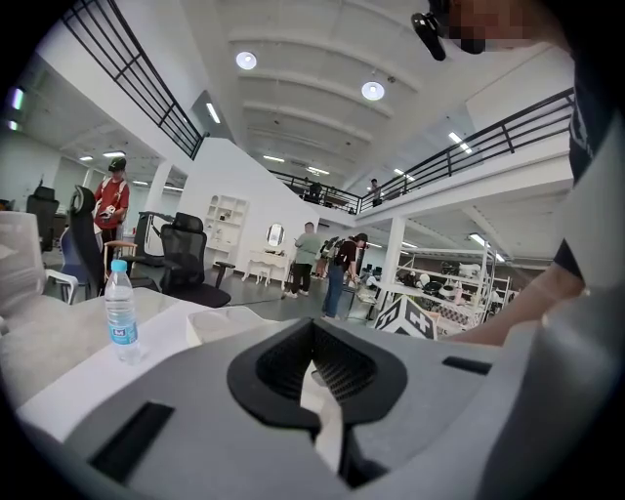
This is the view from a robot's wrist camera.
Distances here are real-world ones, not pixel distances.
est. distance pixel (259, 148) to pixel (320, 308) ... 27.2 feet
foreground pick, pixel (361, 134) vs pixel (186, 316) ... Pixel (186, 316)
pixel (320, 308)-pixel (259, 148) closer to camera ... Pixel (320, 308)
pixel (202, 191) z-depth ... 10.4 feet
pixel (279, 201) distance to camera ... 12.4 feet
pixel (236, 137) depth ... 15.8 feet
